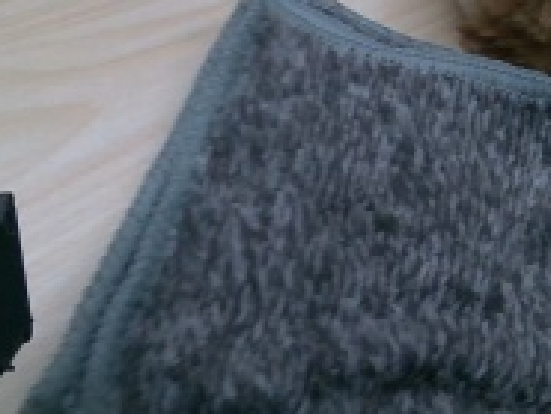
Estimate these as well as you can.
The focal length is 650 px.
**Is the surface at x=501, y=138 further back in the scene than the folded grey knit cloth near x=439, y=320? Answer in JSON.**
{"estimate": true}

**Estimate depth: the surface at x=13, y=81. (in centimeters) Answer in JSON.**
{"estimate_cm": 17.6}

**Is the surface at x=329, y=177 less than 40 cm away from where the picture was taken? Answer in JSON.**
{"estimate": true}

**I'd like to know how much farther the surface at x=382, y=46 is than the surface at x=314, y=242 from where the camera is. (in centimeters) Answer in JSON.**
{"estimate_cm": 3.1}

**i need the depth for the surface at x=49, y=55
(in centimeters) Answer in JSON.**
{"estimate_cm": 18.1}

**Estimate how far from the lens the surface at x=135, y=135 is. (in centimeters) Answer in JSON.**
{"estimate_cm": 17.1}

**Work out how far the folded grey knit cloth near x=439, y=320 is from the surface at x=382, y=46. (in centimeters) Answer in JSON.**
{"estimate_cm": 8.1}

